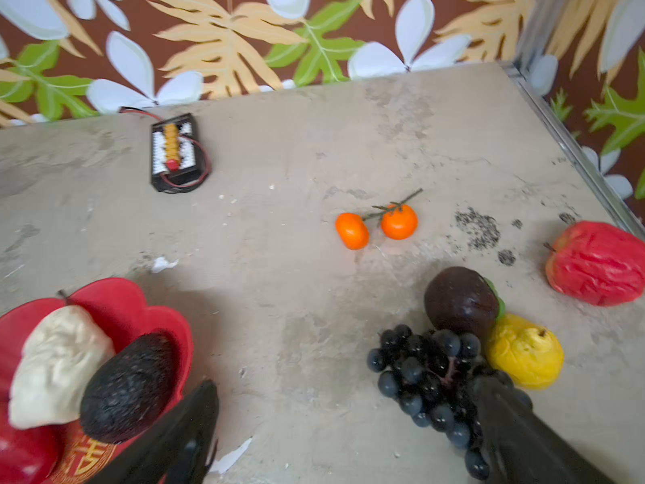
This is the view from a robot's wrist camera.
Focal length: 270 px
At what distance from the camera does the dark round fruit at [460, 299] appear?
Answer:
21.6 cm
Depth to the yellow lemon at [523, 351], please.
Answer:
19.9 cm
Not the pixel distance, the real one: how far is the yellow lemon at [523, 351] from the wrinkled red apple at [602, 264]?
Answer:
10.5 cm
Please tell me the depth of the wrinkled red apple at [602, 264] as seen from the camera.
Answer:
21.3 cm
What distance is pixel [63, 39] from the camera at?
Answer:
48.5 cm
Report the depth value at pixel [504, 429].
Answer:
7.5 cm
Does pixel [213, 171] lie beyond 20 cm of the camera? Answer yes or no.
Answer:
Yes
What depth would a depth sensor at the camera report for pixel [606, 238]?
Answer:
21.7 cm
